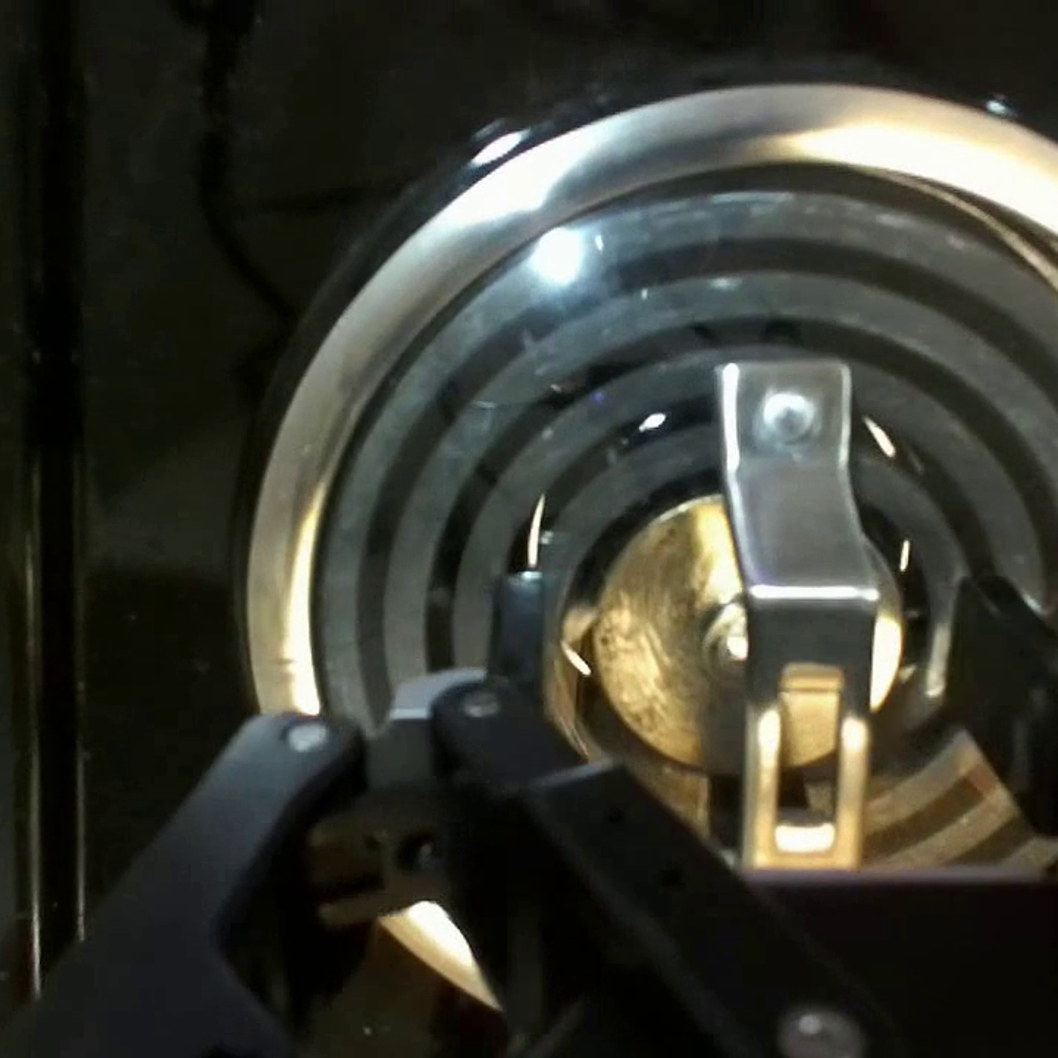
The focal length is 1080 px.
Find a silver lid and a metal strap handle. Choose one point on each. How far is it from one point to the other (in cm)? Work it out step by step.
Silver lid: pixel (773, 127), depth ≈ 16.0 cm
Metal strap handle: pixel (795, 545), depth ≈ 15.2 cm
Difference in the image plane ≈ 6.2 cm
Depth difference = 16.0 − 15.2 = 0.8 cm
Straight-line distance = √(difference in the image plane² + depth difference²) = √(6.2² + 0.8²) = 6.3 cm
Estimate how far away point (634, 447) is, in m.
0.177
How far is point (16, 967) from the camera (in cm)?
21.6
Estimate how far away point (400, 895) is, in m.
0.117
